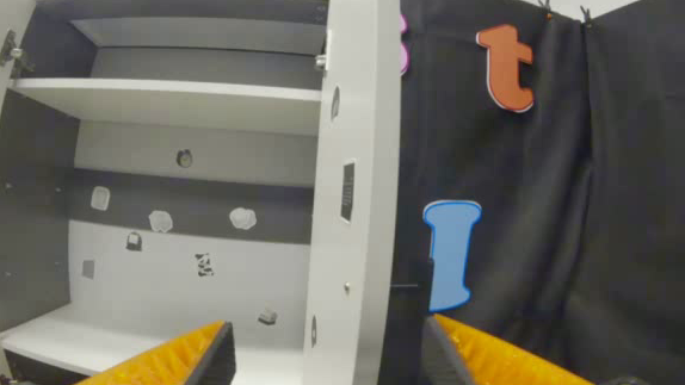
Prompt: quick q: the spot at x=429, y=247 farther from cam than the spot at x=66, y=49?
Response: yep

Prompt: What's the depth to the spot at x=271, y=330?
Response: 0.73 meters

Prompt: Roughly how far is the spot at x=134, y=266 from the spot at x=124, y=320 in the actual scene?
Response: 0.14 meters

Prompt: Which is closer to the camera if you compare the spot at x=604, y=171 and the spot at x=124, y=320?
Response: the spot at x=124, y=320

